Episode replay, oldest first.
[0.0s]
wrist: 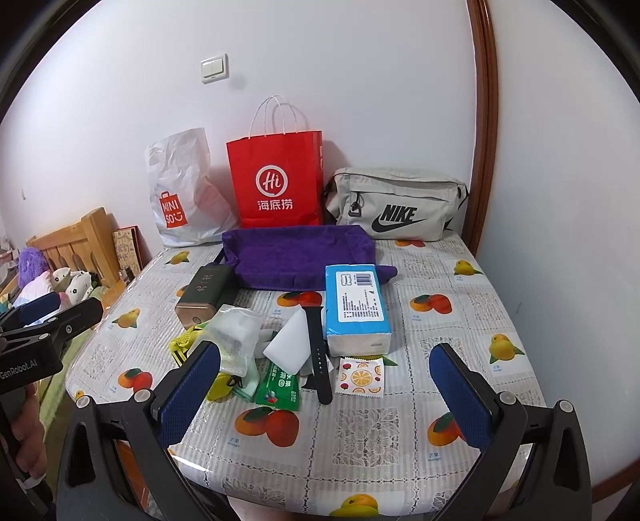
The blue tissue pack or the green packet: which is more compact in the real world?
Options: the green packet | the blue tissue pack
the green packet
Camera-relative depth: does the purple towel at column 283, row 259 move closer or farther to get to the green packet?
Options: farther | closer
closer
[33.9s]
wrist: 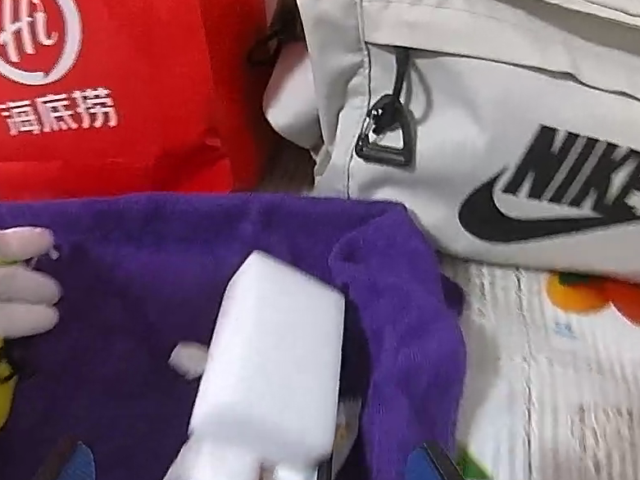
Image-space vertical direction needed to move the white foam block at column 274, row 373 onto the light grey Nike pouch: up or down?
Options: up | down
up
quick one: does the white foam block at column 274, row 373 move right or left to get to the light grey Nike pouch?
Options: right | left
right
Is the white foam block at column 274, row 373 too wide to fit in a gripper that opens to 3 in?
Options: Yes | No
No
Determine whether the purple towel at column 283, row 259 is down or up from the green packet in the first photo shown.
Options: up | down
up
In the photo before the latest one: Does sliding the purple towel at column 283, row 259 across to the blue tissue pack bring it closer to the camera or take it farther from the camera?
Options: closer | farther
closer
